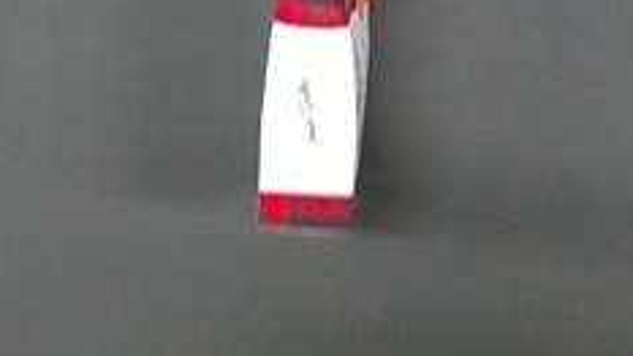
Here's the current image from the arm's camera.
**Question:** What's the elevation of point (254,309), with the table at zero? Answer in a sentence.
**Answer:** Its height is 0.0 inches.

